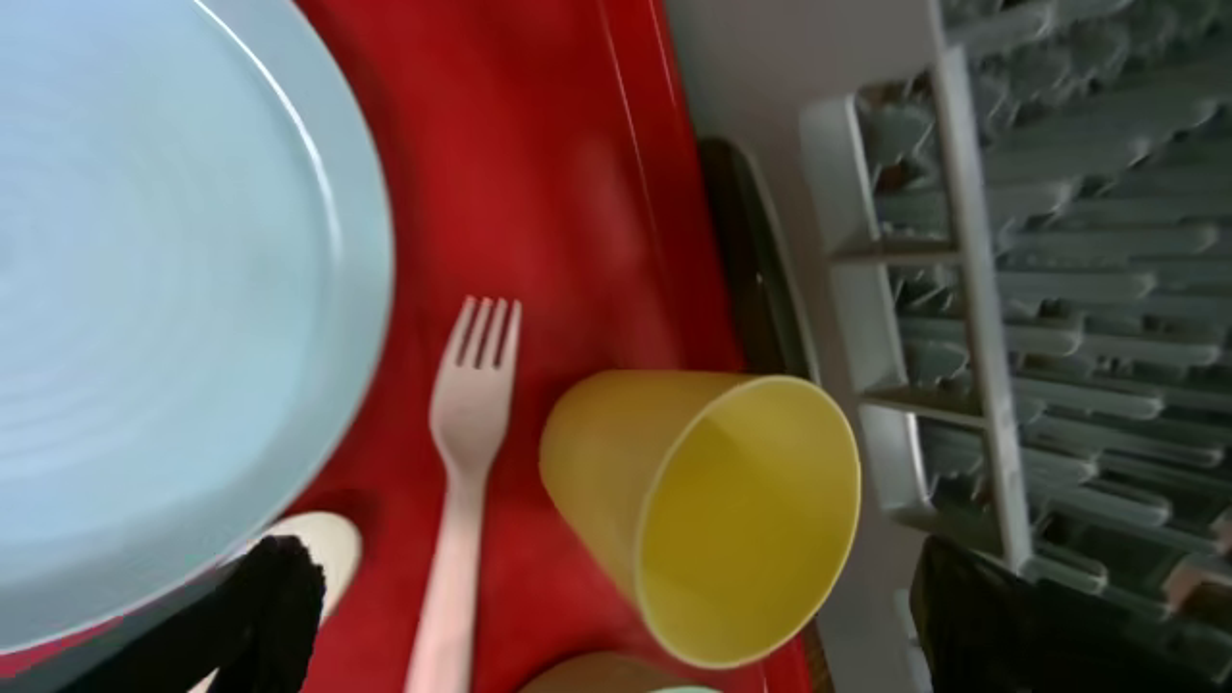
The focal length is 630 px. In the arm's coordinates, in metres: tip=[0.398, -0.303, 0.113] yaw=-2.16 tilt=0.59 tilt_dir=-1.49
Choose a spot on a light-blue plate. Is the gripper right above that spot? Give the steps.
Light-blue plate: at (199, 243)
Where the gripper would land: (445, 423)
Error right in the picture ≈ -0.062 m
Error up in the picture ≈ 0.053 m
Picture right, in the arm's axes = (cos(yaw), sin(yaw)) = (cos(-2.16), sin(-2.16)) = (-0.556, -0.831)
Picture up, in the arm's axes = (-sin(yaw), cos(yaw)) = (0.831, -0.556)
Move = error right × picture right + error up × picture up = -0.062 × (-0.556, -0.831) + 0.053 × (0.831, -0.556) = (0.079, 0.022) m
New position = tip + move = (0.398, -0.303) + (0.079, 0.022) = (0.477, -0.281) m
Length of the move = √(0.079² + 0.022²) = 0.082 m
Lined up (within 0.02 m)? 0.082 ≥ 0.02, so no
